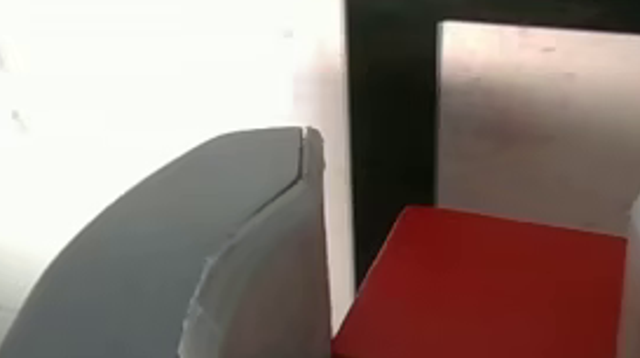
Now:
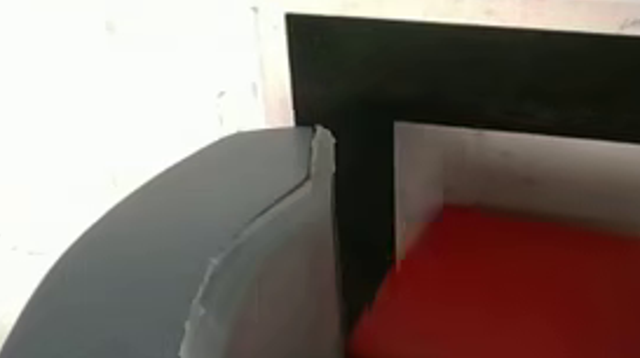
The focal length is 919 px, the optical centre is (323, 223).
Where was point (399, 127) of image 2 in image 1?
[446, 29]
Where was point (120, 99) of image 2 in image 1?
[172, 5]
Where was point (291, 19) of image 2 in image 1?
out of view
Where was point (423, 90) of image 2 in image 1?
out of view
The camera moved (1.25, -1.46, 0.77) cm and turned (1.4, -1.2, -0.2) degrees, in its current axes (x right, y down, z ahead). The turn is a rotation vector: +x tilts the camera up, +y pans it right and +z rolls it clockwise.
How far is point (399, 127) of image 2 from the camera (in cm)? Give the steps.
Match in image 1: (446, 29)
Lens distortion: small
Corrected for the turn = (446, 29) rotated by (-1.4, 1.2, 0.2) degrees = (466, 52)
Shift in y = 52 - 127 = -75 px
Pixels from centre = 52 - 223 = -171 px
Depth = (focal length * move down - pixels from centre * move ahead) / shift = (919 * (-1.46) - (-171) * 0.77) / (-75) = (-1341.74 - (-131.67)) / (-75) = -1210.07 / (-75) = 16.1 cm
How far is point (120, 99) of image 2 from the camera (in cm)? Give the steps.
Match in image 1: (172, 5)
Lens distortion: small
Corrected for the turn = (172, 5) rotated by (-1.4, 1.2, 0.2) degrees = (193, 29)
Shift in x = 193 - 120 = 73 px
Pixels from centre = 193 - 323 = -130 px
Depth = (focal length * move right - pixels from centre * move ahead) / shift = (919 * 1.25 - (-130) * 0.77) / 73 = (1148.75 - (-100.1)) / 73 = 1248.85 / 73 = 17.1 cm
